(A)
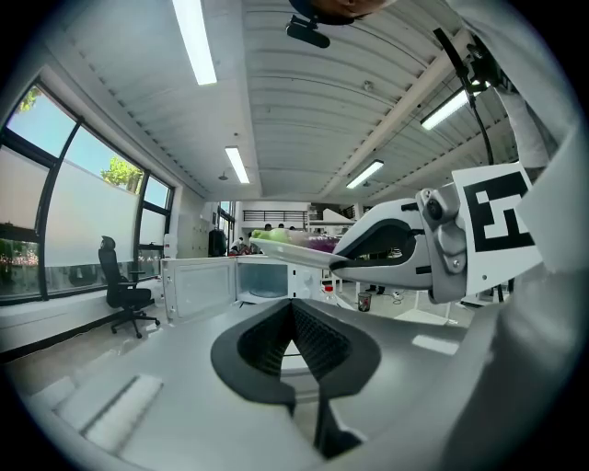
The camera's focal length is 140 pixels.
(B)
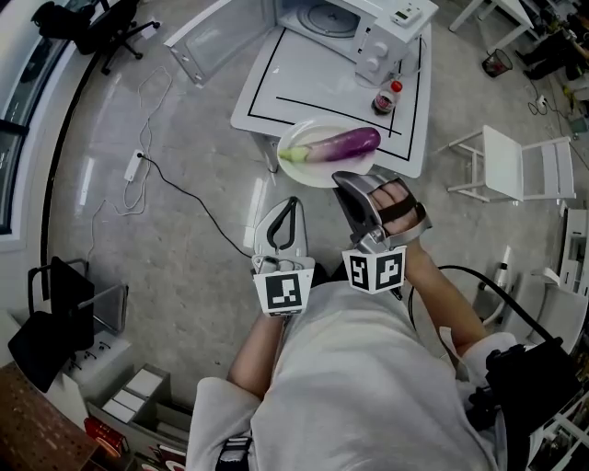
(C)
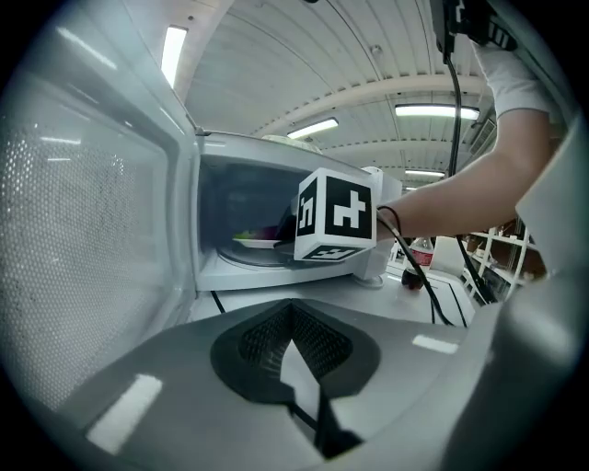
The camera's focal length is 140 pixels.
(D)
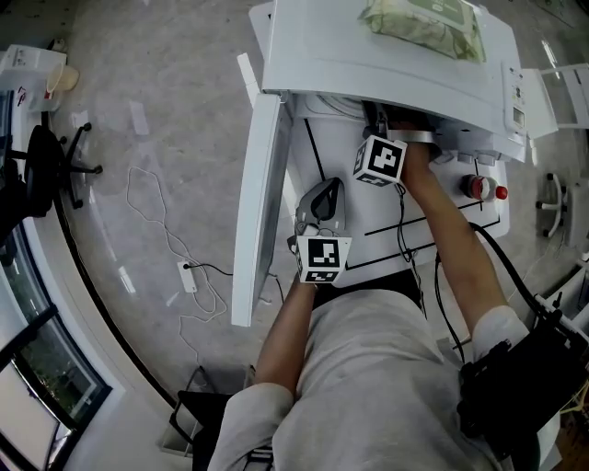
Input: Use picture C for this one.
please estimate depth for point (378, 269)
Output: 0.30 m.
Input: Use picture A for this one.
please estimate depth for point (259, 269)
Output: 0.90 m.
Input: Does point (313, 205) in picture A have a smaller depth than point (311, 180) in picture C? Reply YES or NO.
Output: NO.
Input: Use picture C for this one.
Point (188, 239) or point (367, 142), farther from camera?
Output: Point (367, 142).
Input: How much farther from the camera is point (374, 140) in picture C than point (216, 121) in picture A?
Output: 1.27 m.
